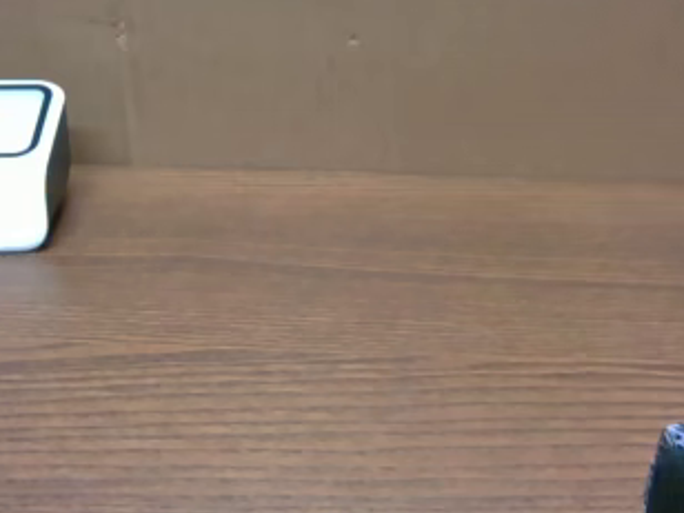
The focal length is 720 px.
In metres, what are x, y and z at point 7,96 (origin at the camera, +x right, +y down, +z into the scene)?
(-0.252, -0.120, 0.518)

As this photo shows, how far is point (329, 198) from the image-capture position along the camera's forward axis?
0.592m

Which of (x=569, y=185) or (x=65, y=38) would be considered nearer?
(x=65, y=38)

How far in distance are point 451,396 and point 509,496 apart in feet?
0.219

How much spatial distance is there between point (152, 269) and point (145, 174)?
0.163 meters

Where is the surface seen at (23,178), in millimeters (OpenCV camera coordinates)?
(-215, -52, 470)

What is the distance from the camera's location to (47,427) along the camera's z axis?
353 millimetres

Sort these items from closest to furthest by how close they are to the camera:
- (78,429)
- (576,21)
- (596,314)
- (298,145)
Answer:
1. (78,429)
2. (596,314)
3. (576,21)
4. (298,145)

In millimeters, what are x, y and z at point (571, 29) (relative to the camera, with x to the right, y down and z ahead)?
(185, -183, 580)

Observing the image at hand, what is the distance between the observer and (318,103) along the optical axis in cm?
60.9

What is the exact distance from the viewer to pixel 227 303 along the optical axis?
45.3cm

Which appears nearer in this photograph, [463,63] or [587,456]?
[587,456]

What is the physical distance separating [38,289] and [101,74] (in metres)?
0.226

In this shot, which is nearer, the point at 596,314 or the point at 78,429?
the point at 78,429

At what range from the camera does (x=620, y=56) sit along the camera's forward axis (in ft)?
1.941

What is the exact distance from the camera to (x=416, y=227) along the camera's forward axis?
555 millimetres

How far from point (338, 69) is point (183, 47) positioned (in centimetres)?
13.1

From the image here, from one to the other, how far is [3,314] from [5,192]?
0.293 feet

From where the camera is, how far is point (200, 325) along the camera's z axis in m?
0.433

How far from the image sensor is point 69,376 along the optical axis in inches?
15.20

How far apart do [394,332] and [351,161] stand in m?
0.239

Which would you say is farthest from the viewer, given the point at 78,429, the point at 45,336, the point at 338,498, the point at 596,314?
the point at 596,314

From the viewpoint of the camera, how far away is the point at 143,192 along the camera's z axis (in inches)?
23.09
